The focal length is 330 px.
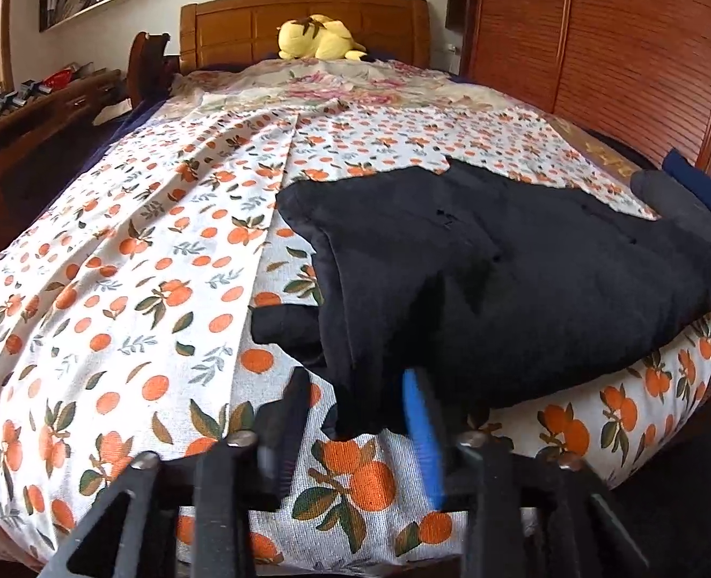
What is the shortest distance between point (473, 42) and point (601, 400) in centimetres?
179.8

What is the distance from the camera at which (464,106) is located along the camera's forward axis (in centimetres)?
87.2

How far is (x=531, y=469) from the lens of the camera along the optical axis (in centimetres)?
6.5

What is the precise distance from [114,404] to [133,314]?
90 millimetres

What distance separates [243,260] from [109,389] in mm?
160

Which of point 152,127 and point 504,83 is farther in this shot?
point 504,83

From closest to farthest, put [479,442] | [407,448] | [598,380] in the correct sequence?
1. [479,442]
2. [407,448]
3. [598,380]

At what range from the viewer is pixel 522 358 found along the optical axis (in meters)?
0.152

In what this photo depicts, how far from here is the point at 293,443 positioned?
8.3 cm

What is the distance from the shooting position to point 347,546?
0.125 meters

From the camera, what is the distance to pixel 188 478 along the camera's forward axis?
0.211ft

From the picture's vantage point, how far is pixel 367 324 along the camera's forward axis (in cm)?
13.6

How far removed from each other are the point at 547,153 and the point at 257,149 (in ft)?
1.941

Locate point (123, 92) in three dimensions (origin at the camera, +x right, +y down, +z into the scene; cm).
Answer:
(-121.4, -103.6, 118.1)

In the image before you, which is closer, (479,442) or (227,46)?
(479,442)

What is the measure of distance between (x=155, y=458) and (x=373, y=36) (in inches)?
78.60

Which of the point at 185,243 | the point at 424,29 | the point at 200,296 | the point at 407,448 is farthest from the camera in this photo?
the point at 424,29

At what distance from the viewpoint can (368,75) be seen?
1231mm

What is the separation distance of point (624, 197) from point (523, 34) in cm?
102.9

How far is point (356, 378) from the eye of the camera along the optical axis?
5.11 inches

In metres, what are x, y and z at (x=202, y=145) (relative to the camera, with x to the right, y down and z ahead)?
(-0.251, -0.236, 0.464)

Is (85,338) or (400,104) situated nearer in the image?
(85,338)

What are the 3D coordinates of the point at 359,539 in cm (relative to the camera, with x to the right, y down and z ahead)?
(0.1, 12.0, 12.6)
